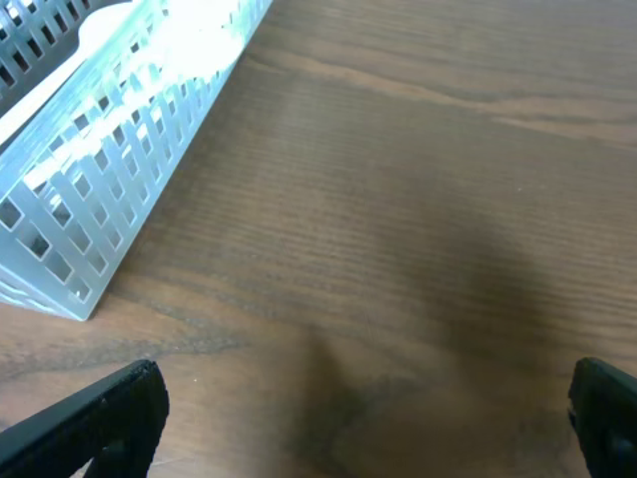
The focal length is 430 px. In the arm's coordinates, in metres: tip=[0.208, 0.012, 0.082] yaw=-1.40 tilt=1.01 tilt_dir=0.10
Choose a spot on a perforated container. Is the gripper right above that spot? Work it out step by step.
Perforated container: pixel (43, 214)
Where the gripper would land: (335, 452)
Offset right in the image: about -0.106 m
Offset up in the image: about 0.063 m
Image right, in the arm's axes = (cos(yaw), sin(yaw)) = (cos(-1.40), sin(-1.40)) = (0.170, -0.985)
Image up, in the arm's axes = (-sin(yaw), cos(yaw)) = (0.985, 0.170)
Move = offset right * image right + offset up * image up = -0.106 * (0.170, -0.985) + 0.063 * (0.985, 0.170) = (0.044, 0.115) m
Target = tip + move = (0.208, 0.012) + (0.044, 0.115) = (0.252, 0.127) m
Length of the move = sqrt(0.044^2 + 0.115^2) = 0.123 m
Lined up (within 0.02 m)? 0.123 >= 0.02, so no
